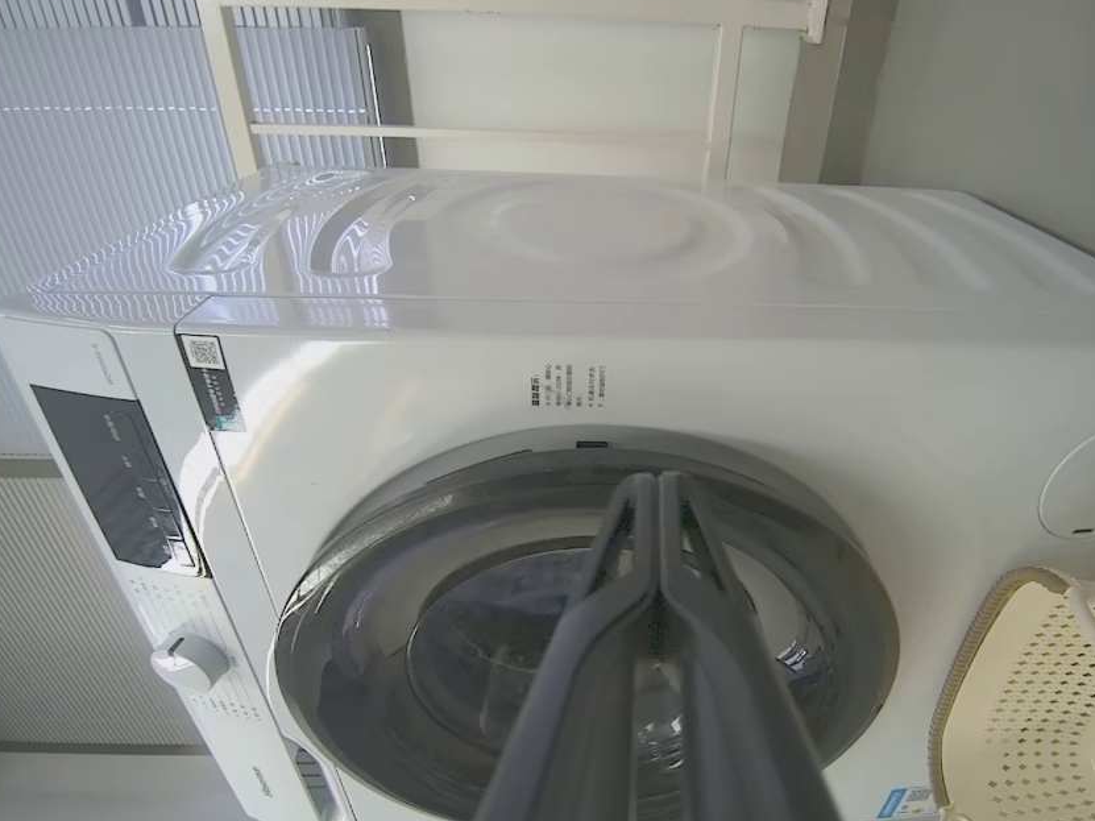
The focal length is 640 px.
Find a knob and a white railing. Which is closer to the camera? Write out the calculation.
Knob: pixel (190, 662), depth ≈ 47.3 cm
White railing: pixel (728, 12), depth ≈ 99.0 cm
Comparison: 47.3 < 99.0
Closer to the camera: knob
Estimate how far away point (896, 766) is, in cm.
66.7
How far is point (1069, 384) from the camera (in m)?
0.411
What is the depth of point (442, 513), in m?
0.371
